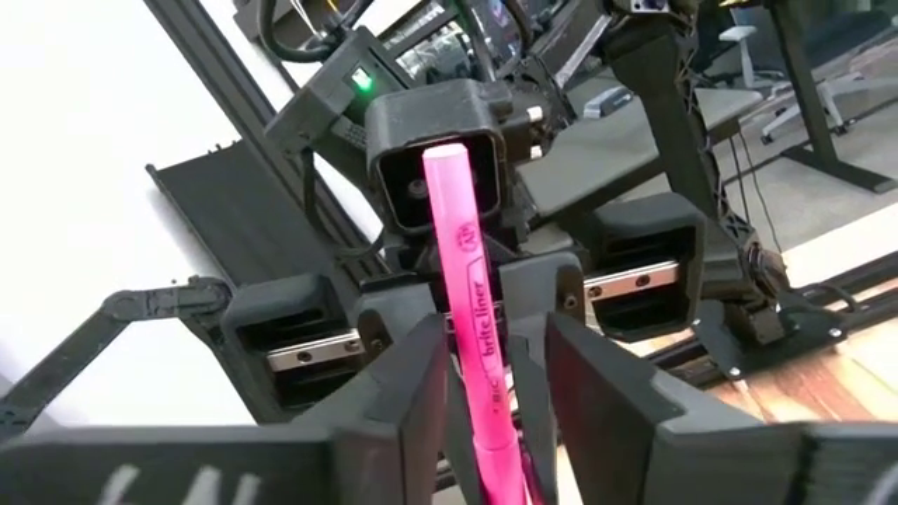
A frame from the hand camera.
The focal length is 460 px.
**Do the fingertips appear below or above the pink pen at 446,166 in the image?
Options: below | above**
below

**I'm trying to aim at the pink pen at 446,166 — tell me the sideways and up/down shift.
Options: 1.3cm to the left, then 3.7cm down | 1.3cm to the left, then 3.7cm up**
1.3cm to the left, then 3.7cm up

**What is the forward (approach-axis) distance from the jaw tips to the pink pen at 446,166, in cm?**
1.1cm

